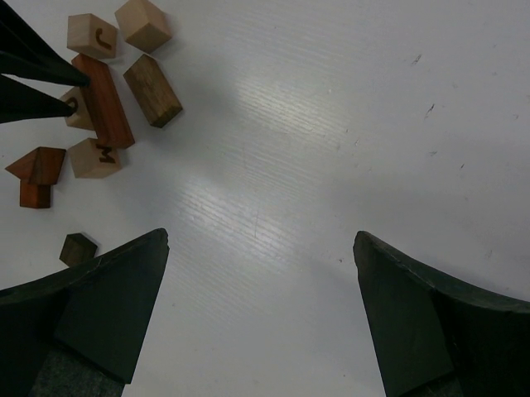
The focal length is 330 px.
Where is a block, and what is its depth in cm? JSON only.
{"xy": [142, 22], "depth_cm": 26.3}
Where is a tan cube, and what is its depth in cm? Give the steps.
Pixel: (94, 160)
Edge pixels: (88, 138), (100, 178)
Size in pixels = sqrt((100 - 88)^2 + (178 - 138)^2) = 42 px
True size ≈ 3.9 cm
Depth = focal length * true size / size in pixels = 330 * 3.9 / 42 = 30.6 cm
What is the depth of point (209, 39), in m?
0.276
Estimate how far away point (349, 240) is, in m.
0.240
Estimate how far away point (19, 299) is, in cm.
6.9
